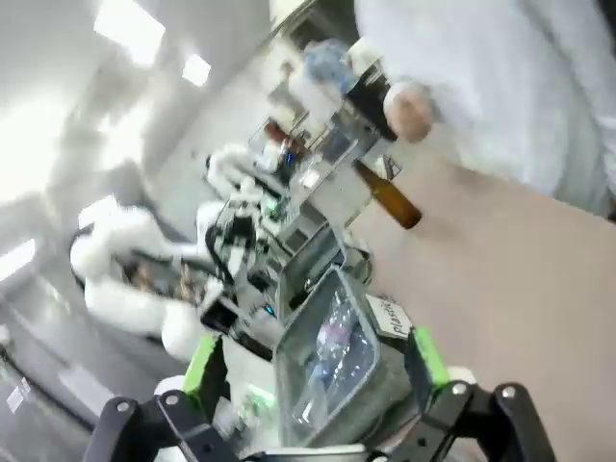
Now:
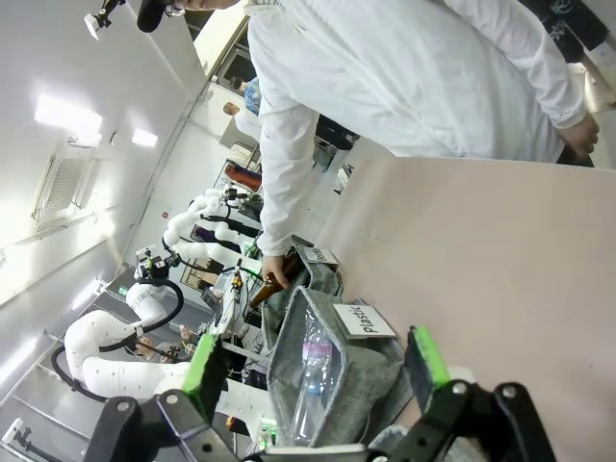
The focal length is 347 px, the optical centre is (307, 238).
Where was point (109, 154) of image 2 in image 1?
[157, 79]
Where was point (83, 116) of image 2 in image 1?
[141, 39]
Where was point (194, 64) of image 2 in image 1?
[264, 16]
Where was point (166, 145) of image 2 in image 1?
[212, 88]
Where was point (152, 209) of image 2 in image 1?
[182, 146]
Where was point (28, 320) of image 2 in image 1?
[33, 223]
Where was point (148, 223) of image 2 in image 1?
[176, 159]
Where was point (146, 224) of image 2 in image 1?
[173, 159]
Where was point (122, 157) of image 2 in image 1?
[168, 87]
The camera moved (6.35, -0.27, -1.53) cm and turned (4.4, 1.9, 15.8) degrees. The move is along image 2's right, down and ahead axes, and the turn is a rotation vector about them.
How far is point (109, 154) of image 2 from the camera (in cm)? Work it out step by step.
Match in image 1: (157, 79)
Lens distortion: too large to triangulate
Depth by eye ≈ 326.8 cm
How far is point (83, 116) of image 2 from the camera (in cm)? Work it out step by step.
Match in image 1: (141, 39)
Lens distortion: too large to triangulate
Depth by eye ≈ 239.1 cm
